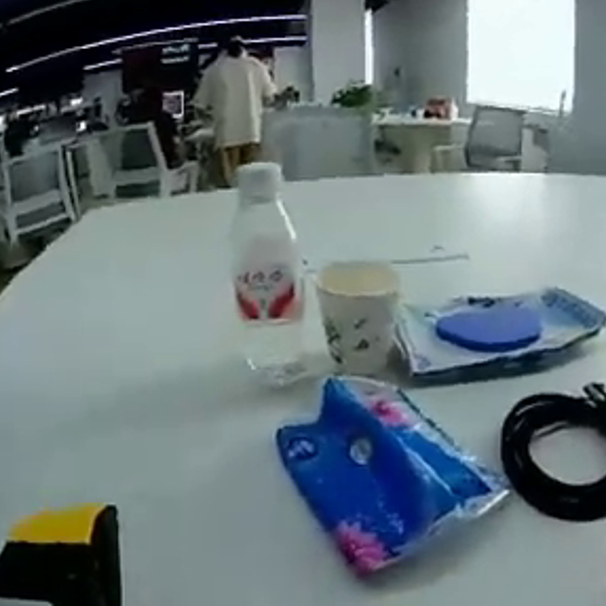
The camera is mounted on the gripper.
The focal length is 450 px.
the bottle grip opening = 50 millimeters.
